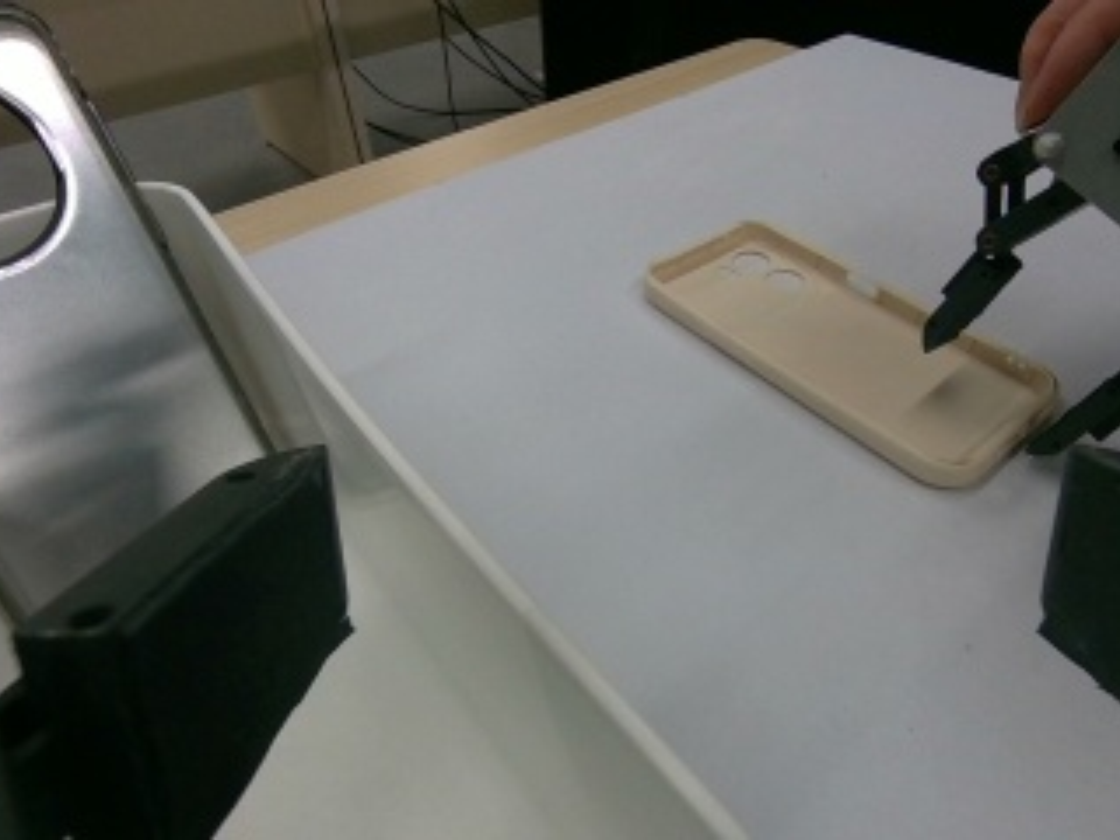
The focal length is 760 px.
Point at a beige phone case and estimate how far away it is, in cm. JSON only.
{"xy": [946, 407], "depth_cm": 29.8}
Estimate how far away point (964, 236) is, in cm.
39.4
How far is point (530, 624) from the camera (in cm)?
12.1
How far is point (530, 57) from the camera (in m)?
1.919
